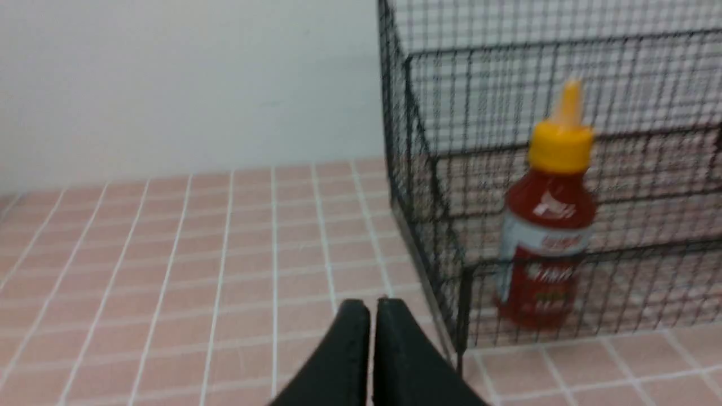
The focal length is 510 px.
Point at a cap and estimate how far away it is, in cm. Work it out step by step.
Pixel: (560, 148)
Edges: (557, 172), (569, 81)
Size in pixels = sqrt((569 - 557)^2 + (172 - 81)^2) = 92 px
Actual size: about 5.1 cm
Distance from the camera = focal length * actual size / size in pixels = 510 * 5.1 / 92 = 28.3 cm
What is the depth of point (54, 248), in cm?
50.2
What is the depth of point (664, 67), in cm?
62.8
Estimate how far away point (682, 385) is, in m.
0.344
